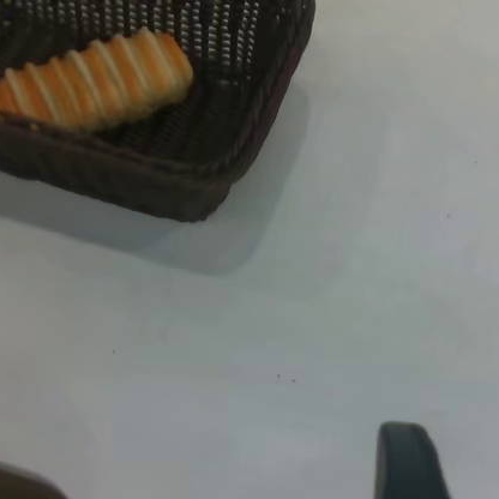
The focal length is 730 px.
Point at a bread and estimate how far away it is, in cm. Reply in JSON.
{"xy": [86, 82], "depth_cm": 49.5}
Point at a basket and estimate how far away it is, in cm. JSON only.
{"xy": [272, 103], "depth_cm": 46.0}
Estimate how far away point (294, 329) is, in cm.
47.5
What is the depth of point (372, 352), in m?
0.469
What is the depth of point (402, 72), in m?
0.596
